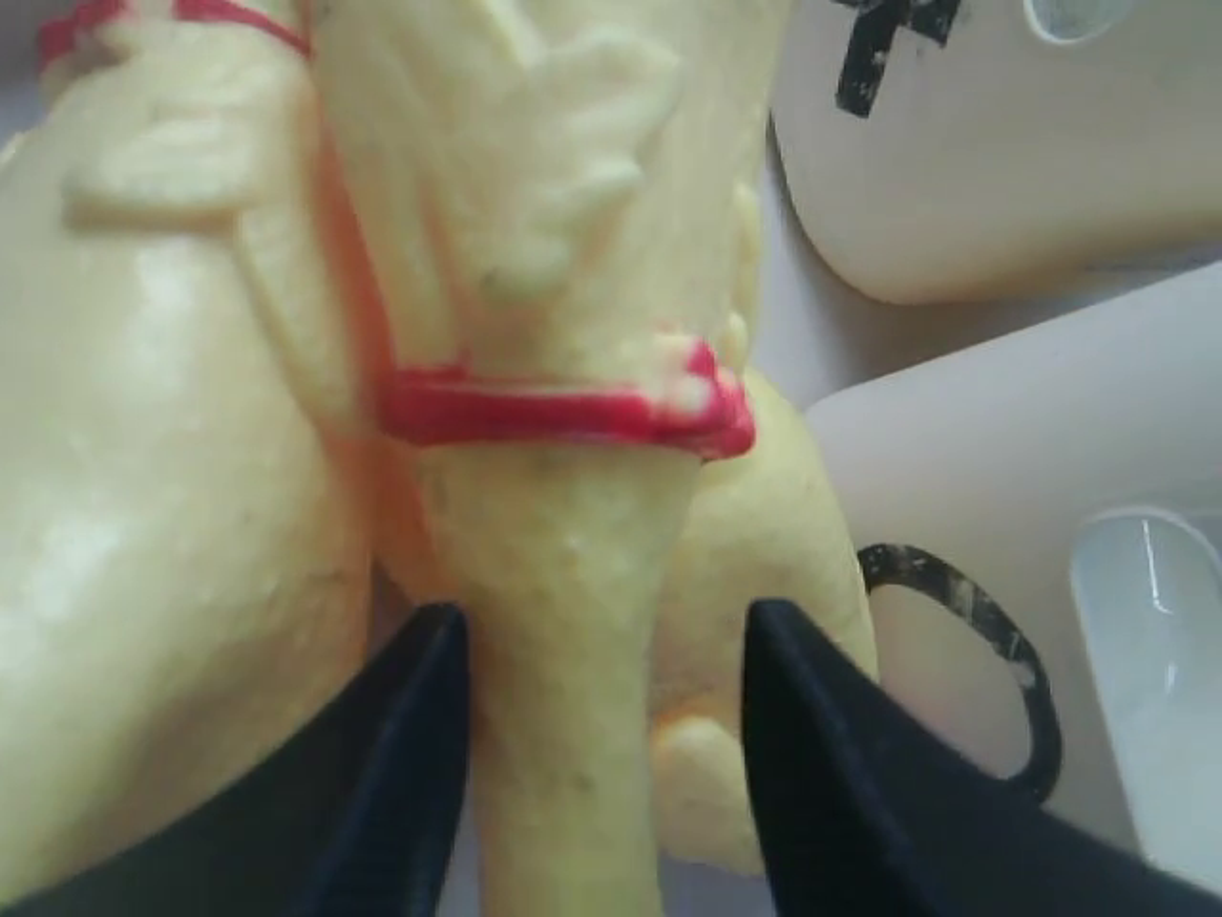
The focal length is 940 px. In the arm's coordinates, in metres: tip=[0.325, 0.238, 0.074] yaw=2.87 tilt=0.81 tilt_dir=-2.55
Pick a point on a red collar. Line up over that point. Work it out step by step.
Red collar: pixel (564, 405)
Going straight down, the gripper lands at: (620, 682)
Gap right in the picture ≈ -0.020 m
Gap up in the picture ≈ 0.031 m
Picture right, in the arm's axes = (cos(yaw), sin(yaw)) = (cos(2.87), sin(2.87)) = (-0.963, 0.268)
Picture up, in the arm's axes = (-sin(yaw), cos(yaw)) = (-0.268, -0.963)
Move = gap right × picture right + gap up × picture up = -0.020 × (-0.963, 0.268) + 0.031 × (-0.268, -0.963) = (0.011, -0.035) m
Goal = tip + move = (0.325, 0.238) + (0.011, -0.035) = (0.336, 0.203) m
Distance to move = √(0.011² + (-0.035)²) = 0.037 m
Lined up before the move (within 0.02 m)? 0.037 ≥ 0.02, so no
